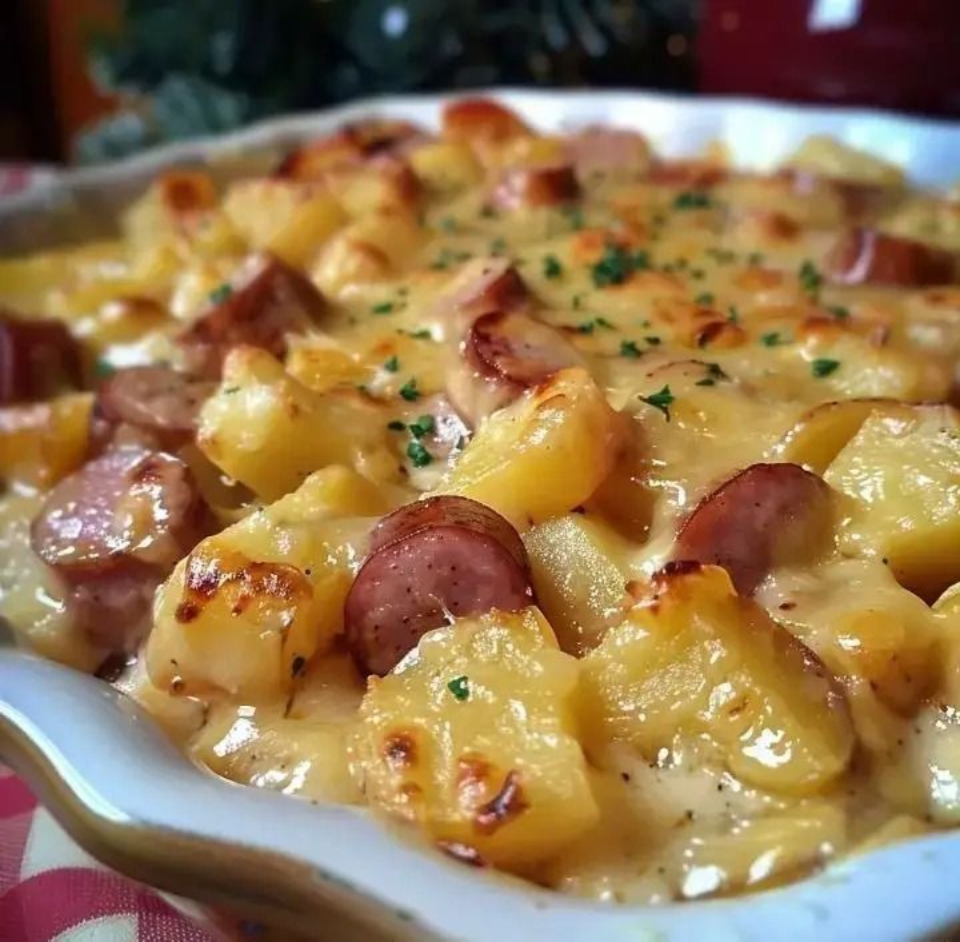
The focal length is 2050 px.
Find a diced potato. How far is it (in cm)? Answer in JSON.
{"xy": [719, 686], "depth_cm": 28.1}
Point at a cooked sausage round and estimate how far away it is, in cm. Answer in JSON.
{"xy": [431, 577], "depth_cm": 29.5}
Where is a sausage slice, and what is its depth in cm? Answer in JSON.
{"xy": [119, 538], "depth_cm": 33.6}
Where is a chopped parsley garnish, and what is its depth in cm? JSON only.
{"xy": [618, 266], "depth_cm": 40.5}
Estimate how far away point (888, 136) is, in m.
0.533
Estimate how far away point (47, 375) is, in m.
0.421
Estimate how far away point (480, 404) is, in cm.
34.2
